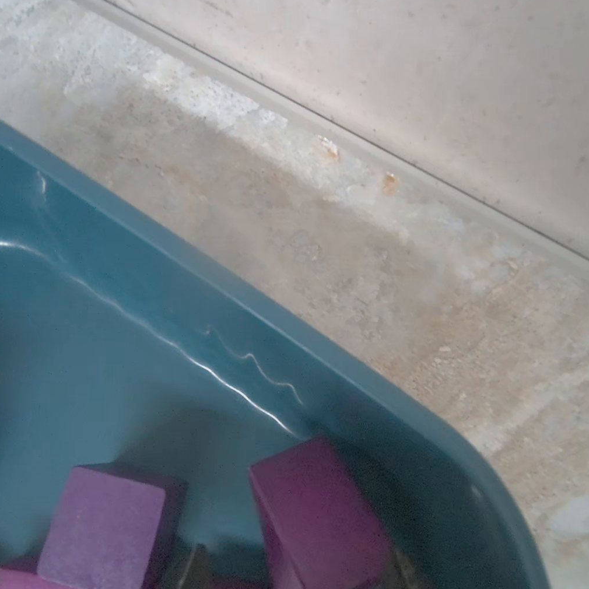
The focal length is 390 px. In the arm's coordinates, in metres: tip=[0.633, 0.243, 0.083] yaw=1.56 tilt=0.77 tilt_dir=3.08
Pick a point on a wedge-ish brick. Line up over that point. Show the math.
Wedge-ish brick: pixel (314, 508)
Where the gripper would land: (296, 550)
Error right in the image ≈ 0.006 m
Error up in the image ≈ 0.010 m
Image right, in the arm's axes = (cos(yaw), sin(yaw)) = (cos(1.56), sin(1.56)) = (0.011, 1.000)
Image up, in the arm's axes = (-sin(yaw), cos(yaw)) = (-1.000, 0.011)
Move = error right · image right + error up · image up = 0.006 · (0.011, 1.000) + 0.010 · (-1.000, 0.011) = (-0.010, 0.006) m
Target = tip + move = (0.633, 0.243) + (-0.010, 0.006) = (0.623, 0.249) m
Distance to move = √((-0.010)² + 0.006²) = 0.012 m
Lined up to begin with (within 0.02 m)? 0.012 < 0.02, so yes
